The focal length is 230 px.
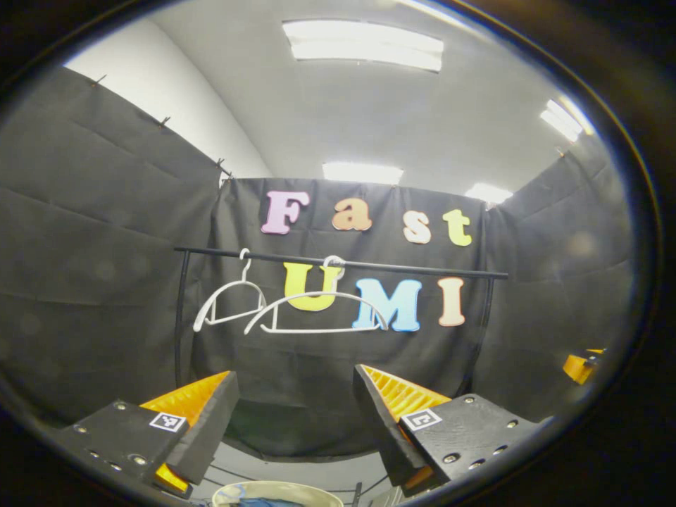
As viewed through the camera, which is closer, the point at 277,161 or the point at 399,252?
the point at 399,252

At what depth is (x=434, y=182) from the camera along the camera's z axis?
3.451 metres

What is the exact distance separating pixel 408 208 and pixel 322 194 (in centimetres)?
58.4

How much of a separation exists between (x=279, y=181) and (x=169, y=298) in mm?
1155

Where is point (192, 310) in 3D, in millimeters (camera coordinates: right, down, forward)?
(-834, 386, 1071)

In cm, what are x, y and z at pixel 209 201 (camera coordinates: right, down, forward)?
(-88.8, -43.4, 135.8)

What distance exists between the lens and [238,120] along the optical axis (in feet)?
7.640

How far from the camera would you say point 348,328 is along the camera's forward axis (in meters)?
1.139

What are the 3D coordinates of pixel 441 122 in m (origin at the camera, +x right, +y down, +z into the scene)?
(1.355, -1.759, 2.056)

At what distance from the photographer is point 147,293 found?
84.3 centimetres

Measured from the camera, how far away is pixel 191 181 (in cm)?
121.8

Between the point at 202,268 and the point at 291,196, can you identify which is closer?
the point at 202,268

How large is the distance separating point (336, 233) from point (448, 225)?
2.458 feet

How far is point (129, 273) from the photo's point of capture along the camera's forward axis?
73.8 centimetres

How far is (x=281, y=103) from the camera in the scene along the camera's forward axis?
6.792 ft

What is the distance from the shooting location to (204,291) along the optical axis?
1168 millimetres

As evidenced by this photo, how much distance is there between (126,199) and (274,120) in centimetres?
239.2

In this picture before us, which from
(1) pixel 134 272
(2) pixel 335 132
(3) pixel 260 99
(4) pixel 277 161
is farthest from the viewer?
(4) pixel 277 161

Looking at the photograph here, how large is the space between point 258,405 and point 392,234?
138.7 cm

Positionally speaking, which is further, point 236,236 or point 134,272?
point 236,236

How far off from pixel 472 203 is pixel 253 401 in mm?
1999

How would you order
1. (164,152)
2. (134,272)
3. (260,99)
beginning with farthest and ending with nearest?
(260,99) → (164,152) → (134,272)

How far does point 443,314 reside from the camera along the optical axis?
1.148m
